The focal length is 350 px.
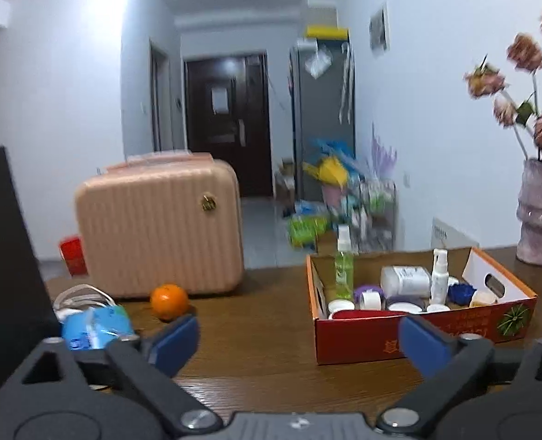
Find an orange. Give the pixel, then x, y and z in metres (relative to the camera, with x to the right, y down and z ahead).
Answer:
[170, 302], at (-0.165, 0.131, 0.533)

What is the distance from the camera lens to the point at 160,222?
1.887 ft

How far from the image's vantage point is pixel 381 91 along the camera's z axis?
7.485 feet

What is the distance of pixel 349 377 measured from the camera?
1.276 ft

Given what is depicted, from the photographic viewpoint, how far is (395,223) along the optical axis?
2187 millimetres

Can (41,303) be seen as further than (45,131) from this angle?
No

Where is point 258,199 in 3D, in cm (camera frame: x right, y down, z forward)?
(-18.7, -28.8, 495.9)

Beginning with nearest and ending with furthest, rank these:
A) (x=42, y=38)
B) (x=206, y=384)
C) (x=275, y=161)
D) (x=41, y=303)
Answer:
(x=206, y=384)
(x=41, y=303)
(x=42, y=38)
(x=275, y=161)

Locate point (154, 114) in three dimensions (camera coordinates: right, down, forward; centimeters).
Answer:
(-132.4, -118.6, 363.8)

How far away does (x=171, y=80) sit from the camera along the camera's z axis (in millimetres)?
4070

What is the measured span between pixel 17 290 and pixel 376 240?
216.1cm

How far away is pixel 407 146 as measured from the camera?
6.357 ft

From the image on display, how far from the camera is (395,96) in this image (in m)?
2.048

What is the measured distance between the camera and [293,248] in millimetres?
3020

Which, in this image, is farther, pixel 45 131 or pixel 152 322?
pixel 45 131

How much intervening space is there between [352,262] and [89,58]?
9.299 feet

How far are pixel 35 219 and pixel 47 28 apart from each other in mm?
1741

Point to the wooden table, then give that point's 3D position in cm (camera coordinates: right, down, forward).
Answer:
[257,359], at (-2.1, 18.8, 44.0)

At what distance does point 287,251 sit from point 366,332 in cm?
255.1
